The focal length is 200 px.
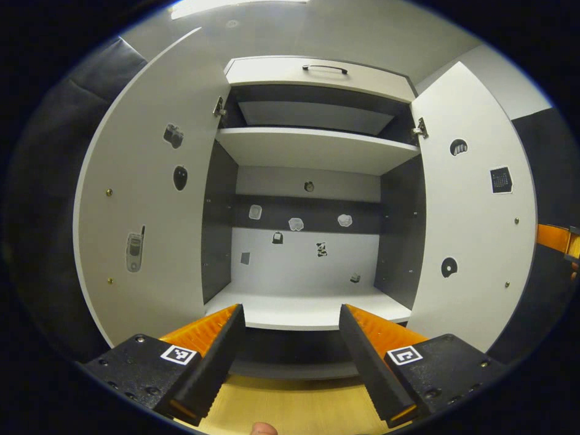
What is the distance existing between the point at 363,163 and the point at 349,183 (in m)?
0.10

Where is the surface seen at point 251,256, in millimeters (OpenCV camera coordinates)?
(-120, 136, 589)

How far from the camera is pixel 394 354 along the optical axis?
5.9cm

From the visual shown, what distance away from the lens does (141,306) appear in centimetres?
14.9

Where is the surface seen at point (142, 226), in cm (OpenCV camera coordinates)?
(-15.9, 1.0, 16.8)

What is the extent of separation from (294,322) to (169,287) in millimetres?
252

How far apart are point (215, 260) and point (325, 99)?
536 mm

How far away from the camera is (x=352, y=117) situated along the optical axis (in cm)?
49.2

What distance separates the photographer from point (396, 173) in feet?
1.57

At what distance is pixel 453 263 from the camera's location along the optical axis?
0.23 m

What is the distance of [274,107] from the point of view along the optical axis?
481 mm

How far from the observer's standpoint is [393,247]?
18.97 inches

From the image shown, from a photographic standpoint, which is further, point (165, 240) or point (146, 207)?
point (165, 240)

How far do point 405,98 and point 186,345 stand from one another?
0.59 metres

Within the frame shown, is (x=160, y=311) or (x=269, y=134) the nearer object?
(x=160, y=311)

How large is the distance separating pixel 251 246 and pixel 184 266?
0.33 meters

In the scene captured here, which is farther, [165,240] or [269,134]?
[269,134]

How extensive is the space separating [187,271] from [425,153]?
519 millimetres

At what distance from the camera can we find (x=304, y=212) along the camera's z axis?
587mm

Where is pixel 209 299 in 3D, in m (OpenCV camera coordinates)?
(-0.191, 0.219, 0.398)

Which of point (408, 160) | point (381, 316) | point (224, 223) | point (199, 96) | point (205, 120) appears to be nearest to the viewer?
point (199, 96)

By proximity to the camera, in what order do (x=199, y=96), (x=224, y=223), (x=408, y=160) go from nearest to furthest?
(x=199, y=96) → (x=408, y=160) → (x=224, y=223)

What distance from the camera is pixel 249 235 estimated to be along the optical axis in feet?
1.94
